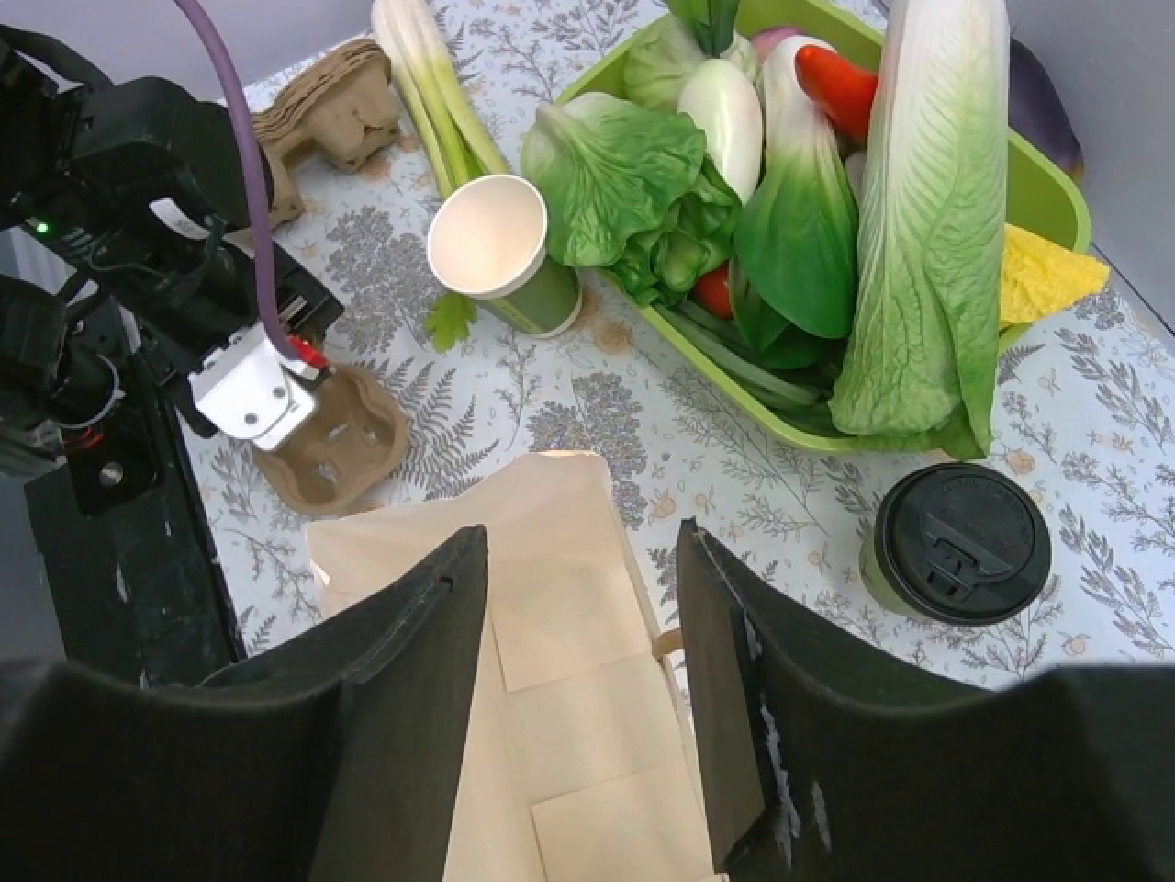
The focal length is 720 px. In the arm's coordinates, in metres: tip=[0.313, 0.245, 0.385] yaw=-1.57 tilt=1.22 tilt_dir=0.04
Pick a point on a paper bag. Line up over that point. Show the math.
Paper bag: at (581, 789)
Spot straight below the gripper: (642, 660)
Offset right in the image ~ -0.042 m
Offset up in the image ~ -0.081 m
Image right, in the arm's axes = (cos(yaw), sin(yaw)) = (cos(-1.57), sin(-1.57)) = (0.001, -1.000)
Image up, in the arm's axes = (-sin(yaw), cos(yaw)) = (1.000, 0.001)
Move = offset right * image right + offset up * image up = -0.042 * (0.001, -1.000) + (-0.081) * (1.000, 0.001) = (-0.081, 0.042) m
Target = tip + move = (0.313, 0.245) + (-0.081, 0.042) = (0.232, 0.287) m
Distance to move = sqrt((-0.081)**2 + 0.042**2) = 0.091 m
Lined up before moving (within 0.02 m)? 0.091 >= 0.02, so no
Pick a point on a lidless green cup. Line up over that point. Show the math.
Lidless green cup: at (487, 234)
Spot straight below the gripper: (642, 660)
Offset right in the image ~ -0.097 m
Offset up in the image ~ 0.276 m
Image right, in the arm's axes = (cos(yaw), sin(yaw)) = (cos(-1.57), sin(-1.57)) = (0.001, -1.000)
Image up, in the arm's axes = (-sin(yaw), cos(yaw)) = (1.000, 0.001)
Move = offset right * image right + offset up * image up = -0.097 * (0.001, -1.000) + 0.276 * (1.000, 0.001) = (0.276, 0.097) m
Target = tip + move = (0.313, 0.245) + (0.276, 0.097) = (0.589, 0.342) m
Distance to move = sqrt(0.276**2 + 0.097**2) = 0.293 m
Lined up before moving (within 0.02 m)? 0.293 >= 0.02, so no
